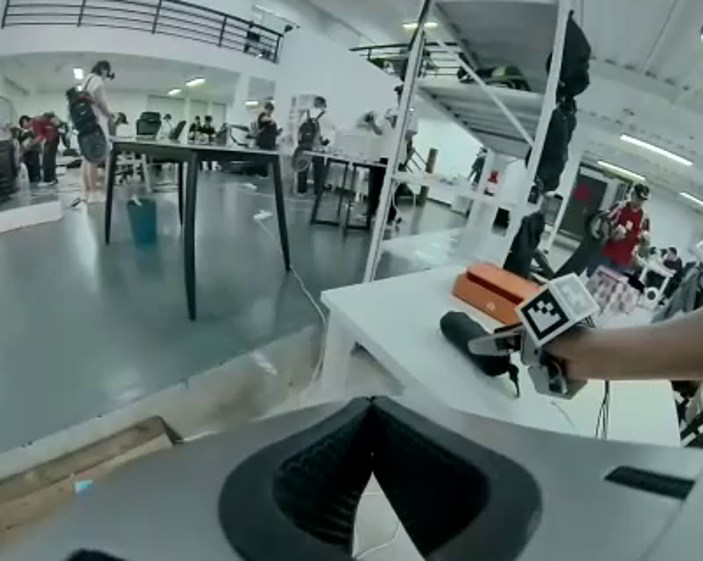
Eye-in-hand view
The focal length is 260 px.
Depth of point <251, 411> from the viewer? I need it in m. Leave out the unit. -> 1.12
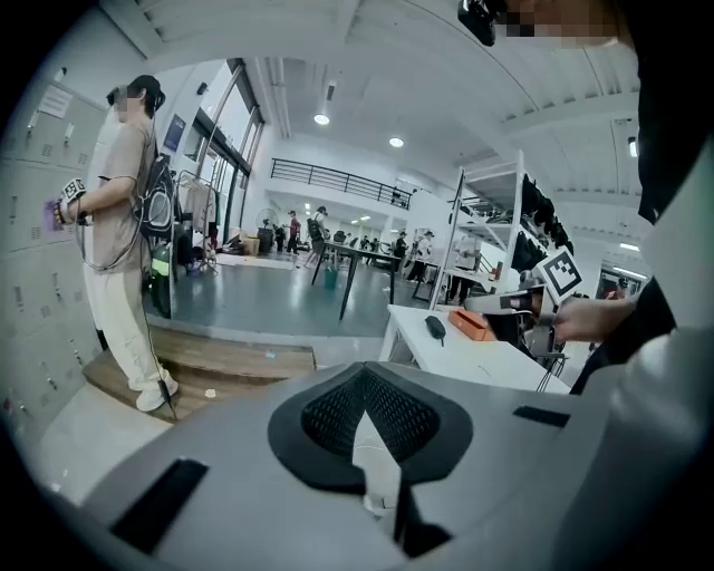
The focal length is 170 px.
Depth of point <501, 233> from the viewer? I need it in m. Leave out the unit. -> 1.13
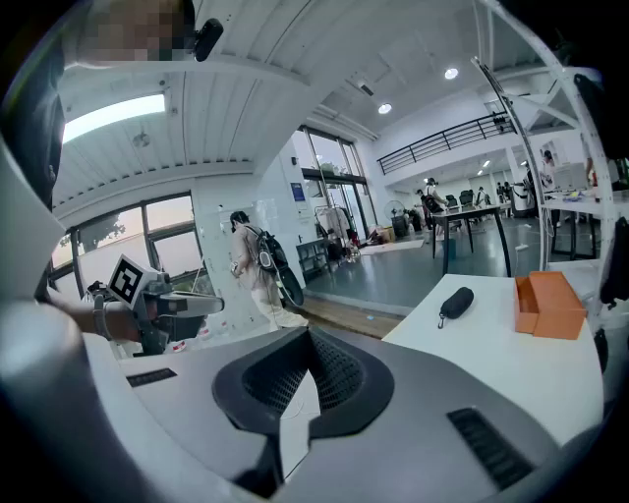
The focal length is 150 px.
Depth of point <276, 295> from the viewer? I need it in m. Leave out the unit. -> 1.63
